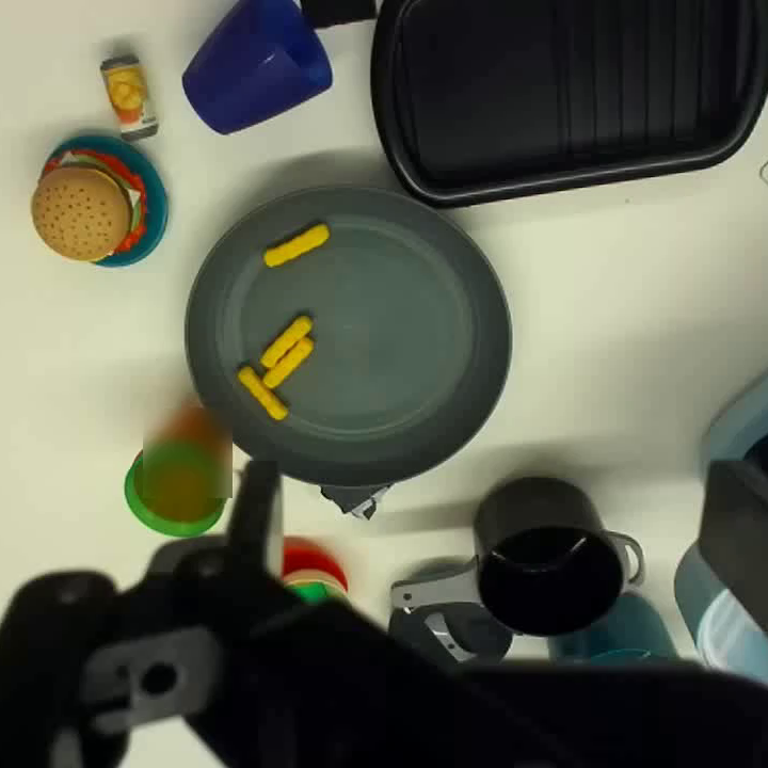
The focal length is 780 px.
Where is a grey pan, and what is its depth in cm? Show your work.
Location: (389, 396)
Edge pixels: (186, 337), (510, 337)
Size in the image = 510 - 186 = 324 px
Actual size ~ 25.2 cm
Depth = focal length * actual size / size in the image = 780 * 25.2 / 324 = 60.7 cm
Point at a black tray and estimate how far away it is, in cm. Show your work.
Location: (545, 94)
Edge pixels: (373, 103), (763, 103)
Size in the image = 763 - 373 = 390 px
Actual size ~ 25.6 cm
Depth = focal length * actual size / size in the image = 780 * 25.6 / 390 = 51.2 cm
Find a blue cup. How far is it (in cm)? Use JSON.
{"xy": [256, 73], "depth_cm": 48.9}
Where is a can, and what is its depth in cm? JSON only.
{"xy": [124, 76], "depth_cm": 54.0}
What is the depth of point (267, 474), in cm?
14.9
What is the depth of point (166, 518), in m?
0.621
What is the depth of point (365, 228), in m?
0.592
